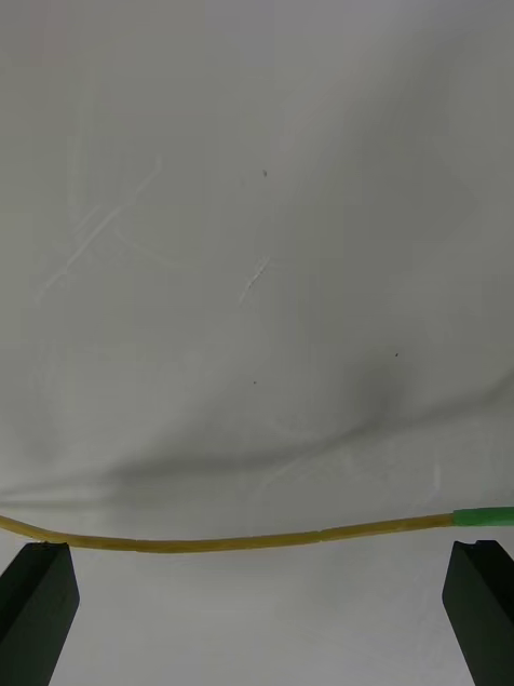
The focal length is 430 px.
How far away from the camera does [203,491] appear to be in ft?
0.420

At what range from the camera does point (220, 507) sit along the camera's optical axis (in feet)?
0.430

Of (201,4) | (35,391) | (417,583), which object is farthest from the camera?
(417,583)

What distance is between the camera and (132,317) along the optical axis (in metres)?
0.104

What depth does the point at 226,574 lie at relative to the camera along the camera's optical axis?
0.473ft

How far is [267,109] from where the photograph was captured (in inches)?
3.45

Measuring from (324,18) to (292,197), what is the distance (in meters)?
0.034

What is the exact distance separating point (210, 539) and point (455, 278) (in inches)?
4.23

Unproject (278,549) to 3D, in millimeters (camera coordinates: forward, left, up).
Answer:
(141, -7, -69)

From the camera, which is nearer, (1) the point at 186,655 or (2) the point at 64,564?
(2) the point at 64,564

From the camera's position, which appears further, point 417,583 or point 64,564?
point 417,583

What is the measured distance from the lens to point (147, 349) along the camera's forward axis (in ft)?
0.353

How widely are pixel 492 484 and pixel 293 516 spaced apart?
65 mm

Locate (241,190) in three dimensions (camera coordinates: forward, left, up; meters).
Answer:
(0.094, 0.003, 0.034)

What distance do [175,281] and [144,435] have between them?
0.046m

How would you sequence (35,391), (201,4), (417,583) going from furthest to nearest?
(417,583) → (35,391) → (201,4)

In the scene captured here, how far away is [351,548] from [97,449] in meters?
0.090

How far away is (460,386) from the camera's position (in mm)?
120

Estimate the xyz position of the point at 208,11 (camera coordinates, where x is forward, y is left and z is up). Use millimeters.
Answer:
(80, 9, 63)

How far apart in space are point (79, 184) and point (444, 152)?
80mm

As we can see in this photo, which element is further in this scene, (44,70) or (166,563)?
(166,563)

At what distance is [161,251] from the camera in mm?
98

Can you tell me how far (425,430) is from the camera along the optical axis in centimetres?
12.5
